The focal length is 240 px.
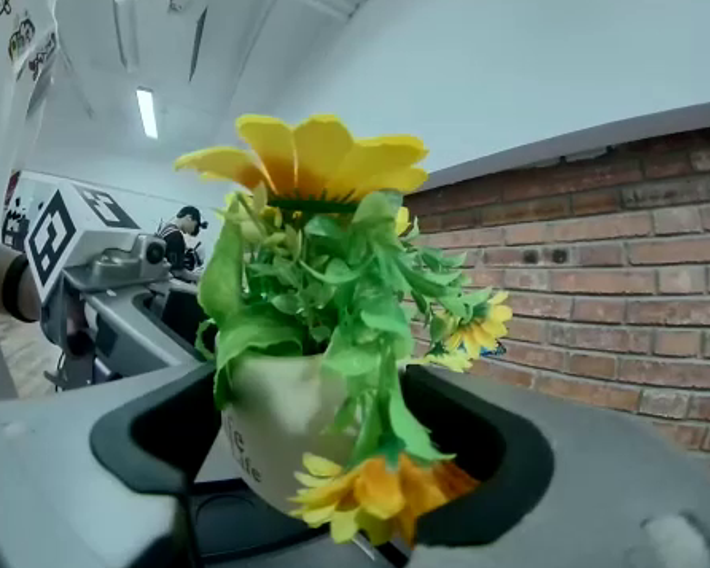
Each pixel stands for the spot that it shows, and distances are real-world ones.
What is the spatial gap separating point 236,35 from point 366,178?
8.387 feet

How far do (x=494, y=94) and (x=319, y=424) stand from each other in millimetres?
725

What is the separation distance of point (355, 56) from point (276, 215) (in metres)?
1.375

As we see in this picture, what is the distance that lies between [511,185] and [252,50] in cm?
234.5

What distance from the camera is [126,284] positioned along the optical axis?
0.421 ft

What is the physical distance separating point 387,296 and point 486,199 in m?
0.693

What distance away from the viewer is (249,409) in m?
0.070

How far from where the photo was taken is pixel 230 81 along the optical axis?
1.758 m

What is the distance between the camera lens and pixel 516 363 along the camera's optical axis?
1.786ft

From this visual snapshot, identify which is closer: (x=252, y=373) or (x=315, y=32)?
(x=252, y=373)

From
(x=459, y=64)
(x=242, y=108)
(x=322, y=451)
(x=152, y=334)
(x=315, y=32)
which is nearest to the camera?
(x=322, y=451)

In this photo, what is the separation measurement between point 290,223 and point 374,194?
0.029m

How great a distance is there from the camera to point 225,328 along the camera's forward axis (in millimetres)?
74

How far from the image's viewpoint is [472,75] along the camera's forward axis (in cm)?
49.2

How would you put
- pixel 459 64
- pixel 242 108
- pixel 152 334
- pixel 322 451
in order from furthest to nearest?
pixel 242 108, pixel 459 64, pixel 152 334, pixel 322 451

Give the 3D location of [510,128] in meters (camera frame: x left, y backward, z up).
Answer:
(-0.365, -0.443, 0.332)

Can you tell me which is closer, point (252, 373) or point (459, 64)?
point (252, 373)

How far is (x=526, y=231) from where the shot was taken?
1.785 feet

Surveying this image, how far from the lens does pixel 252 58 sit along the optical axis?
1490 millimetres

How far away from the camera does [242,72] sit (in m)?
1.641

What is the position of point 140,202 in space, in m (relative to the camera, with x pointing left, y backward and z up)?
(3.265, -2.668, 1.183)

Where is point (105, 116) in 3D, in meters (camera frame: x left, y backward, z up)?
(3.518, -1.803, 2.345)

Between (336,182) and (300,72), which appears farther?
(300,72)
